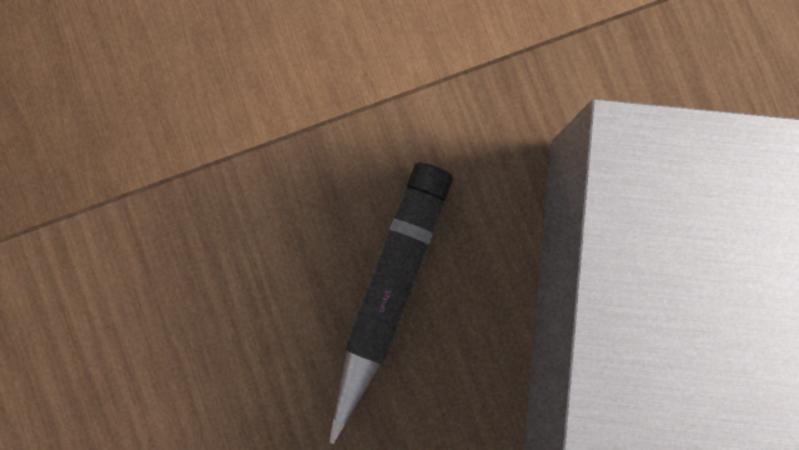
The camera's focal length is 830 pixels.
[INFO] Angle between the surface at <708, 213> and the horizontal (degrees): 0
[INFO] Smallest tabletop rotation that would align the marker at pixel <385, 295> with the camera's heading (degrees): 24
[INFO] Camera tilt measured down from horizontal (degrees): 85
